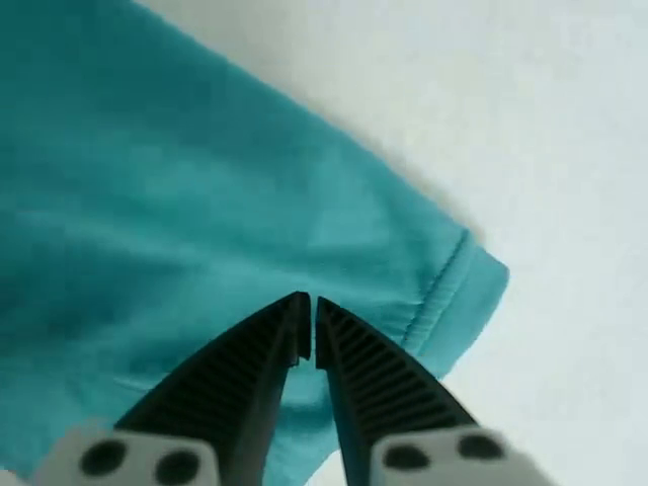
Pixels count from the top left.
The point at <521, 272>: less than 8 cm from camera?
=> No
Estimate the distance between the camera and the point at <398, 32>.
=> 16.5 cm, roughly.
If you measured straight from the point at <210, 418> to the point at <377, 310> with a ruler, what would you get?
=> Looks like 10.0 cm.
The point at <287, 150> — depth?
=> Roughly 16.2 cm.
